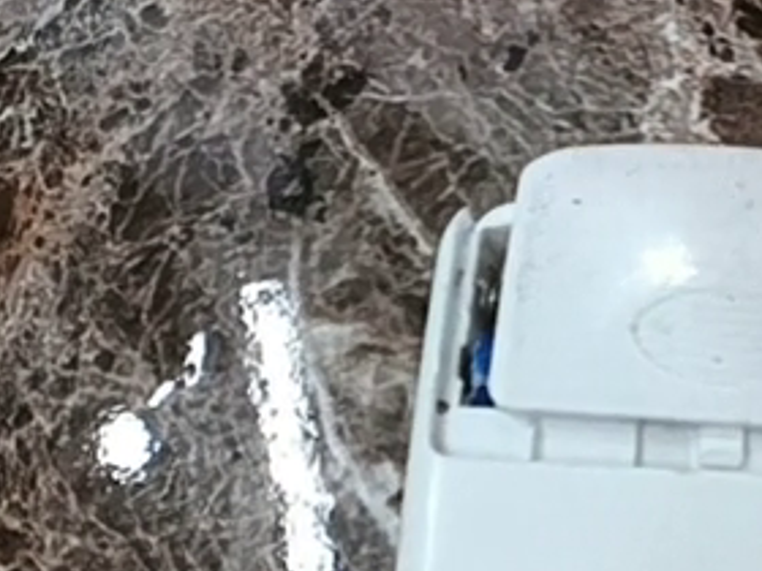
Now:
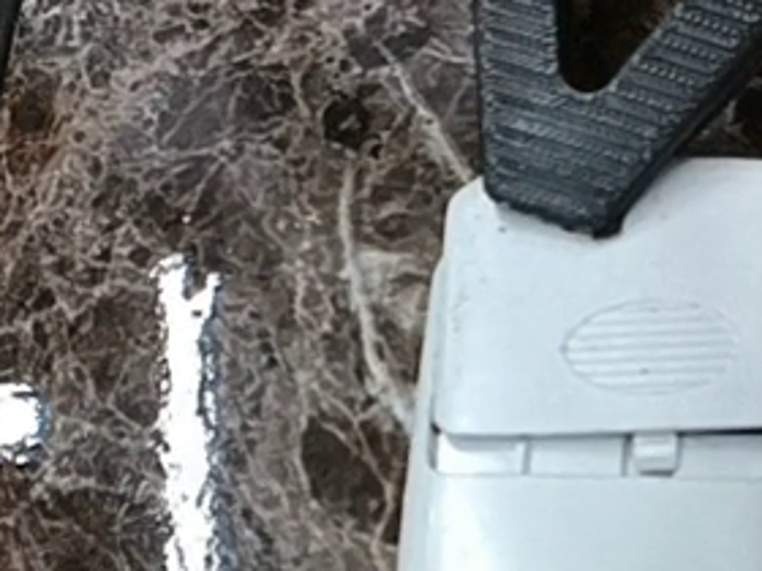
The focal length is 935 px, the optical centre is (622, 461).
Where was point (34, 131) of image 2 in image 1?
out of view
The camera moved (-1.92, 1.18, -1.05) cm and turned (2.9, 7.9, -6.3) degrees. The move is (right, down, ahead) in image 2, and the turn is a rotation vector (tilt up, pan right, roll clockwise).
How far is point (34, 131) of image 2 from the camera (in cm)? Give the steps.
In image 1: out of view, so can't triangulate
Estimated depth ≈ 12.4 cm
